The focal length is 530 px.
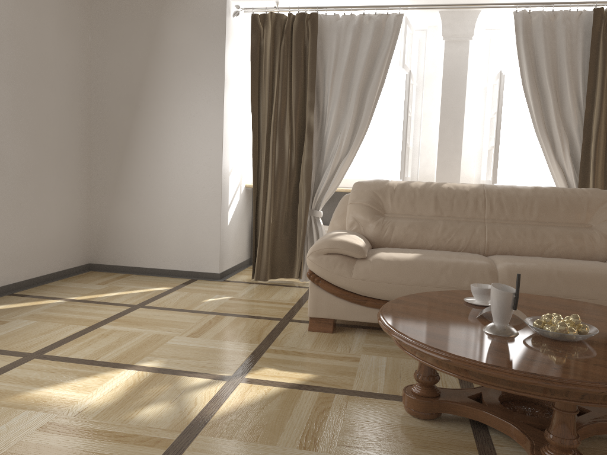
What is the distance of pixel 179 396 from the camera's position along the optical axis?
2.10 meters

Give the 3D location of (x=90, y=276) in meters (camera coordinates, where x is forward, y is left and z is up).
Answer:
(4.34, 1.75, -0.41)

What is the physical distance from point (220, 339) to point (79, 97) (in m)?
2.66

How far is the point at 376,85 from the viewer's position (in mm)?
4183

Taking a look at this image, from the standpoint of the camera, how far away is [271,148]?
4302mm

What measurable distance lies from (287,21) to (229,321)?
247 centimetres

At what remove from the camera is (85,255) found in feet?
14.9

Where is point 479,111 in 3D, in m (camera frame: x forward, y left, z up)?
(4.85, -1.63, 1.07)

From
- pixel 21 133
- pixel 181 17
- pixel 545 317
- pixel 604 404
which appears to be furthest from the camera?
pixel 181 17

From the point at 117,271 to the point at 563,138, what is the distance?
149 inches

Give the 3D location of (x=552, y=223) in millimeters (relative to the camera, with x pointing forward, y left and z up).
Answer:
(3310, -1566, 24)

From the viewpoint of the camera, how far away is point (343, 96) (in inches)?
168

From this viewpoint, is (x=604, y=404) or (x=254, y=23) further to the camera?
(x=254, y=23)

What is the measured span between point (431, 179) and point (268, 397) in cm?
327

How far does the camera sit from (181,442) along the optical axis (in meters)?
1.75

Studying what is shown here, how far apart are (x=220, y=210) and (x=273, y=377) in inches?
88.1

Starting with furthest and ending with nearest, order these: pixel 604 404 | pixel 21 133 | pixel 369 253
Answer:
pixel 21 133 > pixel 369 253 > pixel 604 404

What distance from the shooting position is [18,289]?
3.77m

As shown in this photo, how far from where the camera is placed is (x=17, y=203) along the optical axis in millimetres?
3713

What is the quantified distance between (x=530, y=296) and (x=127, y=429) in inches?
70.7

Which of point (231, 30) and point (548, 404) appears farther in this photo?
point (231, 30)

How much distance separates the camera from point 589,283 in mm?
2738

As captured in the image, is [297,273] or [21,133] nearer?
[21,133]
